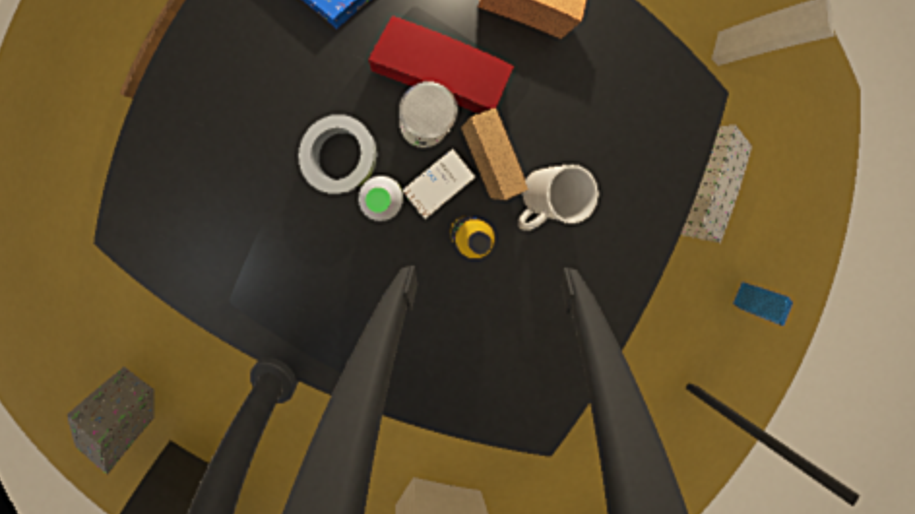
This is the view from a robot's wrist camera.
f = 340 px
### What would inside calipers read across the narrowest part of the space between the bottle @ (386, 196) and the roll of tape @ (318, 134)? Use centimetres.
1.0

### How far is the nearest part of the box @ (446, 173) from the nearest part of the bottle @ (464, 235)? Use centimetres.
4.7

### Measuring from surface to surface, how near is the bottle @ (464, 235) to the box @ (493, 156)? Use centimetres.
4.1

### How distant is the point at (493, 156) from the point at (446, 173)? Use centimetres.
8.4

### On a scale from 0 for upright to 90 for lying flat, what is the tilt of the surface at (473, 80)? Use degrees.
90

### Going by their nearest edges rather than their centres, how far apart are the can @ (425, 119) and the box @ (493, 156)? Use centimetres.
2.2

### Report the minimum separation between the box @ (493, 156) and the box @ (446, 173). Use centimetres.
3.5

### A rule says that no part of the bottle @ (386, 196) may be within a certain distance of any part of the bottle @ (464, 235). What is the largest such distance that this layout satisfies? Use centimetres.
8.7

